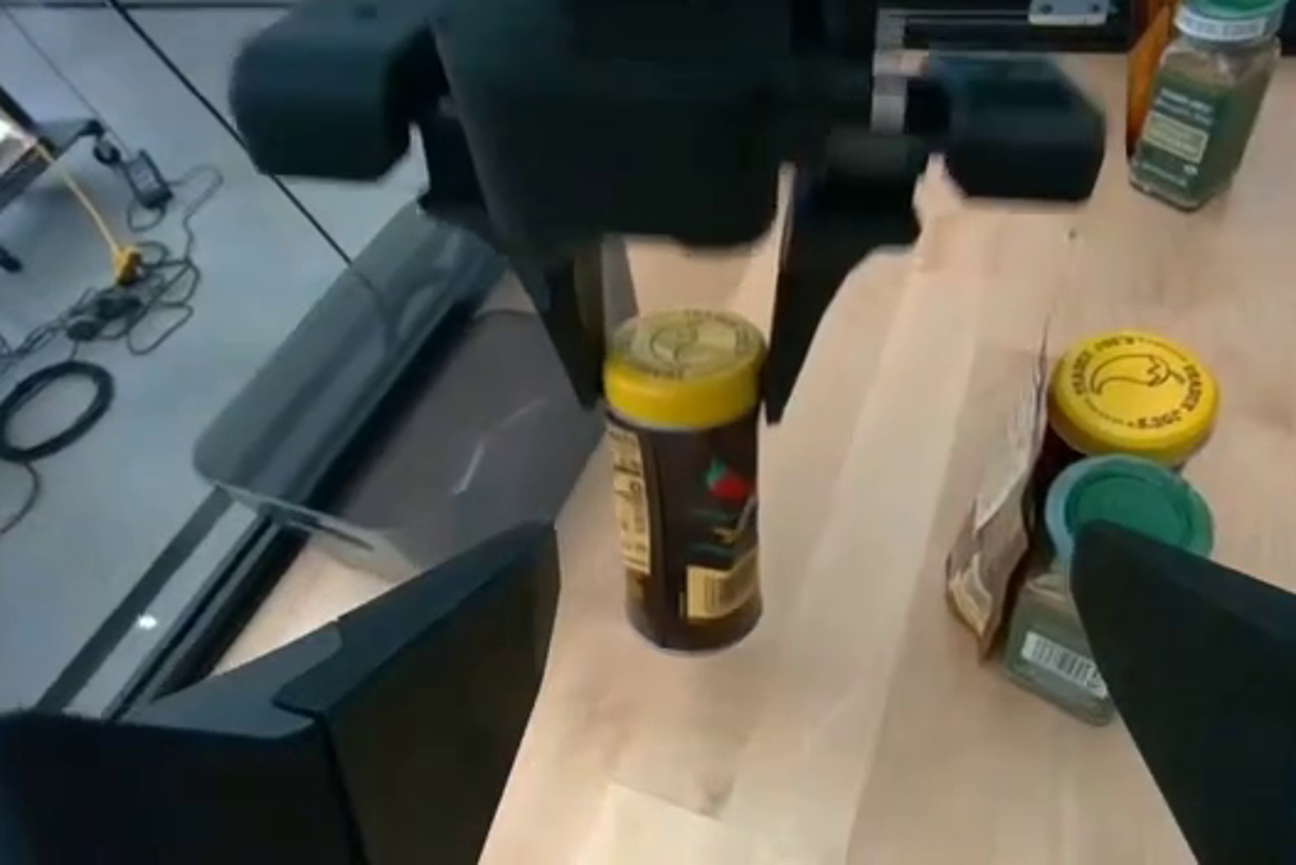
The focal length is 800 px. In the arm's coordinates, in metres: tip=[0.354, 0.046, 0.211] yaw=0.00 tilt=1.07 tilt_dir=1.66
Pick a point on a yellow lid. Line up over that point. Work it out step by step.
Yellow lid: at (686, 356)
Going straight down, the gripper lands: below the image
Error right in the image ≈ -0.033 m
Error up in the image ≈ 0.102 m
Image right, in the arm's axes = (cos(yaw), sin(yaw)) = (cos(0.00), sin(0.00)) = (1.000, 0.000)
Image up, in the arm's axes = (-sin(yaw), cos(yaw)) = (0.000, 1.000)
Move = error right × image right + error up × image up = -0.033 × (1.000, 0.000) + 0.102 × (0.000, 1.000) = (-0.033, 0.102) m
Target = tip + move = (0.354, 0.046) + (-0.033, 0.102) = (0.321, 0.148) m
Length of the move = √((-0.033)² + 0.102²) = 0.107 m
Lined up before moving (within 0.02 m)? 0.107 ≥ 0.02, so no
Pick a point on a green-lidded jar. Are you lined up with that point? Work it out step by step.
Green-lidded jar: at (1122, 491)
Going straight down, the gripper lands: below the image
Error right in the image ≈ 0.085 m
Error up in the image ≈ 0.079 m
Image right, in the arm's axes = (cos(yaw), sin(yaw)) = (cos(0.00), sin(0.00)) = (1.000, 0.000)
Image up, in the arm's axes = (-sin(yaw), cos(yaw)) = (0.000, 1.000)
Move = error right × image right + error up × image up = 0.085 × (1.000, 0.000) + 0.079 × (0.000, 1.000) = (0.085, 0.079) m
Target = tip + move = (0.354, 0.046) + (0.085, 0.079) = (0.439, 0.125) m
Length of the move = √(0.085² + 0.079²) = 0.116 m
Lined up (within 0.02 m)? 0.116 ≥ 0.02, so no
